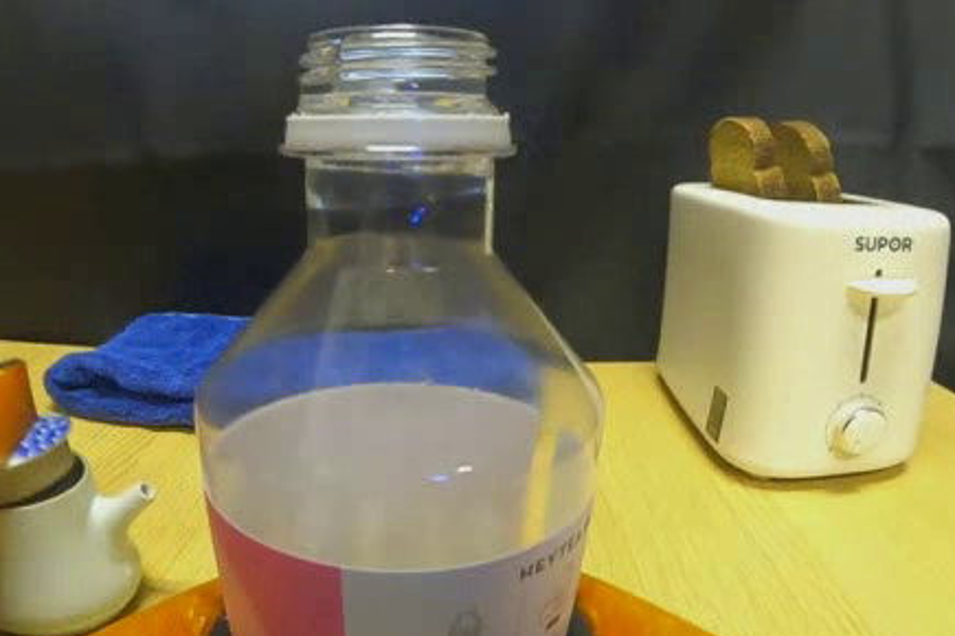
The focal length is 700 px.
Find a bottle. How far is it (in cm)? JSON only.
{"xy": [400, 398], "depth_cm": 8.3}
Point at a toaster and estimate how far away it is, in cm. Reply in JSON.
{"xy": [800, 310], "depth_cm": 28.4}
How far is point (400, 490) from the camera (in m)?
0.079
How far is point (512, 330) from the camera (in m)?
0.090
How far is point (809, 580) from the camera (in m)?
0.222
